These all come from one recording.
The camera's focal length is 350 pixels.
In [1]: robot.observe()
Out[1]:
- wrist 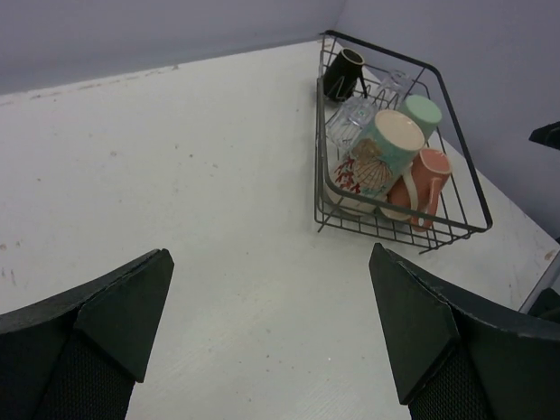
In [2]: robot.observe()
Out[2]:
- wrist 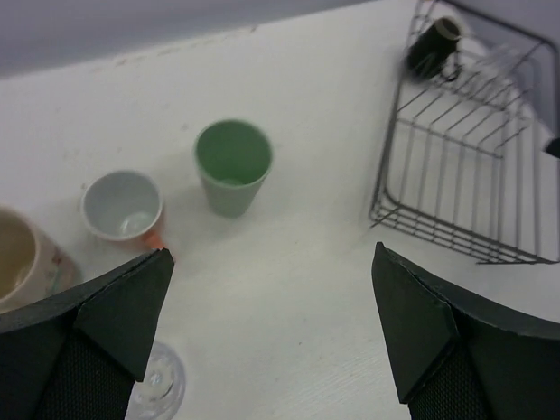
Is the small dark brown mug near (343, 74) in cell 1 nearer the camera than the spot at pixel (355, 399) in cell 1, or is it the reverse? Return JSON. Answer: {"estimate": "spot at pixel (355, 399) in cell 1"}
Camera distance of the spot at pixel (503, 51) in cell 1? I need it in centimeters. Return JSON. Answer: {"estimate_cm": 67.7}
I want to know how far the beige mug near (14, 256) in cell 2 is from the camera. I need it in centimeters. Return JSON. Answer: {"estimate_cm": 37.2}
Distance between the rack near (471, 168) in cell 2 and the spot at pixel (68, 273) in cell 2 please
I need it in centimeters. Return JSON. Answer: {"estimate_cm": 60.9}
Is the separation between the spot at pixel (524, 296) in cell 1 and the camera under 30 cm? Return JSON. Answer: {"estimate": false}
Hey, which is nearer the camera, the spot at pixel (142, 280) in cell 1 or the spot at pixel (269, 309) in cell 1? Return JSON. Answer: {"estimate": "spot at pixel (142, 280) in cell 1"}
